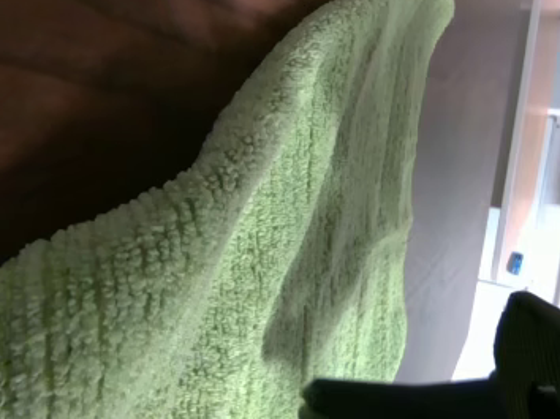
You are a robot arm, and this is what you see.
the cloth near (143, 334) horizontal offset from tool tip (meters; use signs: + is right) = -0.02
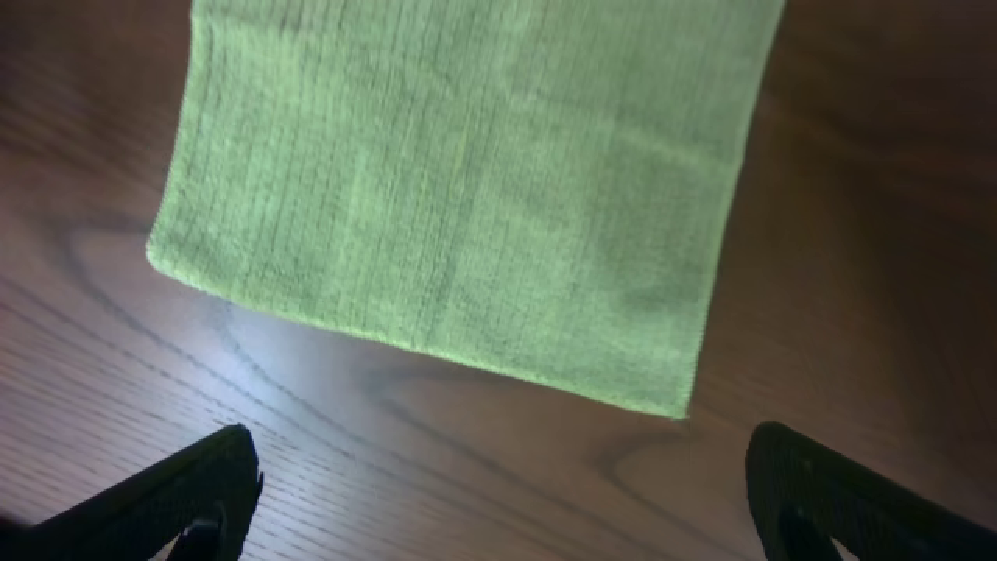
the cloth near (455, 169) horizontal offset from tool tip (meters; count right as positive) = -0.02
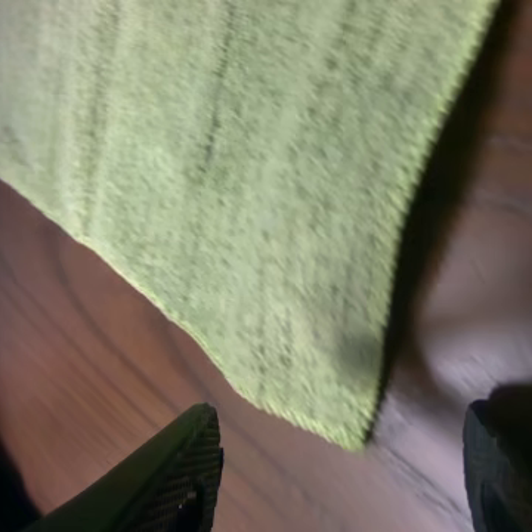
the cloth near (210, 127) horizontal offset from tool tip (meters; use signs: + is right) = -0.04
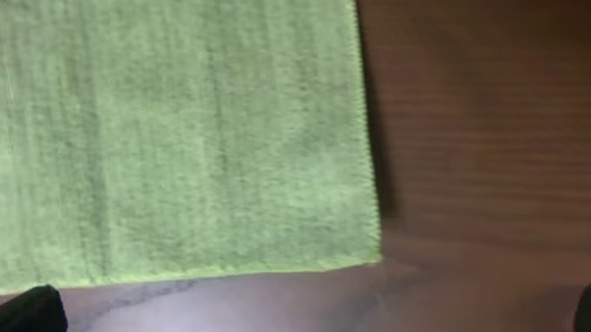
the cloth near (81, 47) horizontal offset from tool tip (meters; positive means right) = -0.12
